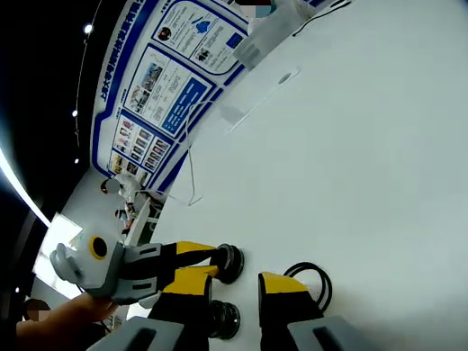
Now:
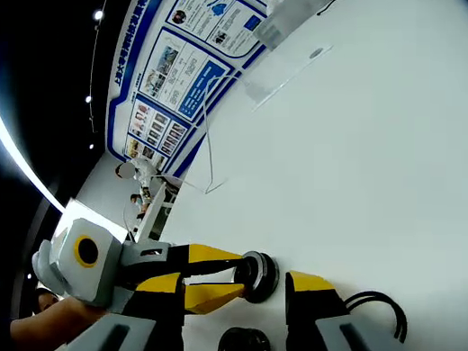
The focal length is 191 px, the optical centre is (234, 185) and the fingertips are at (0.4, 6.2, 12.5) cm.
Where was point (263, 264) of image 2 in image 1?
[231, 252]
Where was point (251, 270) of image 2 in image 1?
[223, 257]
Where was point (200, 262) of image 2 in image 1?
[184, 253]
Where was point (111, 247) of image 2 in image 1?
[116, 246]
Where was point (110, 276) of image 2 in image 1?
[115, 270]
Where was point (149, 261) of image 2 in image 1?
[147, 257]
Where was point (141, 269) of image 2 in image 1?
[141, 264]
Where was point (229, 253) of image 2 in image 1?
[207, 246]
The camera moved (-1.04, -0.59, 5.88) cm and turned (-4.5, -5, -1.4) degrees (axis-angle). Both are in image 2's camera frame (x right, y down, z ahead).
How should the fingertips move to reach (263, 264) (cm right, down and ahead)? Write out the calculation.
Match in image 1: (231, 252)
Lens distortion: too large to triangulate
Depth: about 13.5 cm
Right of the camera: about 2.2 cm
Down from the camera: about 6.0 cm
From the fingertips = (right, down, depth) - fingertips = (2.2, 6.0, 13.5) - (0.4, 6.2, 12.5) = (1.8, -0.2, 1.0) cm
Between the fingers? maybe
